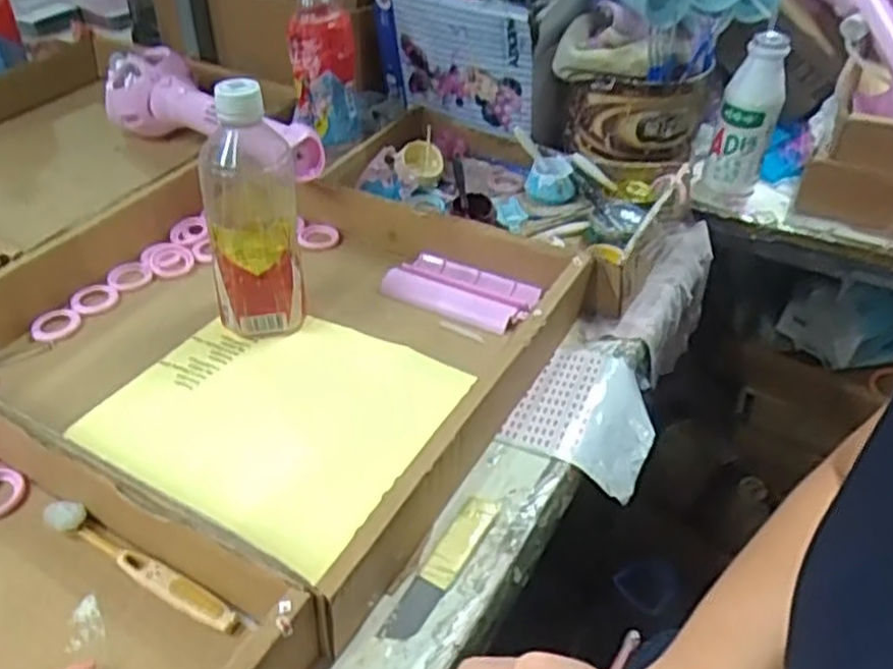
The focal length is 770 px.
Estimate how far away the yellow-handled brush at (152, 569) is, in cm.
42.7
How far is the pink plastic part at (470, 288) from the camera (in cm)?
63.0
